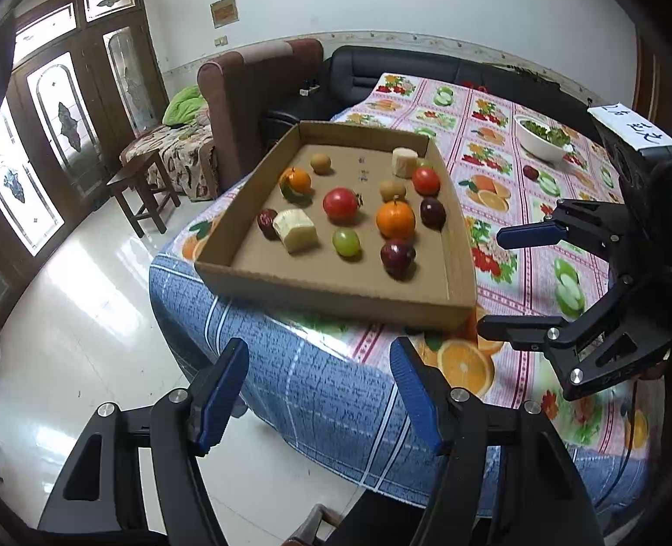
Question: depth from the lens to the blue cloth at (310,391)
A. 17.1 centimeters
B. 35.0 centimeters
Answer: A

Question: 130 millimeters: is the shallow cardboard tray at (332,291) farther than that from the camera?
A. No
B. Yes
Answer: B

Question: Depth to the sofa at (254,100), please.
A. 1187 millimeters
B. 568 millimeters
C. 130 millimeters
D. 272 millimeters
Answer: A

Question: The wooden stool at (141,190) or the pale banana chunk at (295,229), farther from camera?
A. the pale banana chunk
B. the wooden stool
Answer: B

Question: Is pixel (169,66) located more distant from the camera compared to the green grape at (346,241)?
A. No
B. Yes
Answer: B

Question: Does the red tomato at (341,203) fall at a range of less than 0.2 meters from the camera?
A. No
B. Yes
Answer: A

